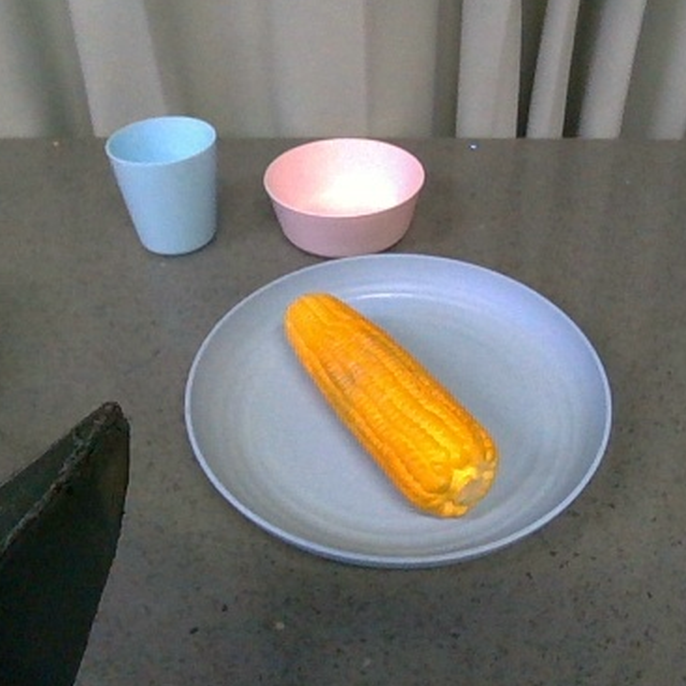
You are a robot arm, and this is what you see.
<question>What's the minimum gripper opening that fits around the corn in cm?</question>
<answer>5.0 cm</answer>
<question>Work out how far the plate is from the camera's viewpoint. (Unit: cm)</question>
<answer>39.5 cm</answer>
